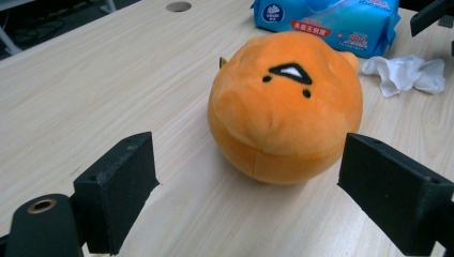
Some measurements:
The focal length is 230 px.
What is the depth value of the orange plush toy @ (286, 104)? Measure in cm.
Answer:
14.1 centimetres
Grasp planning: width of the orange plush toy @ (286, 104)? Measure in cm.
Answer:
11.2 centimetres
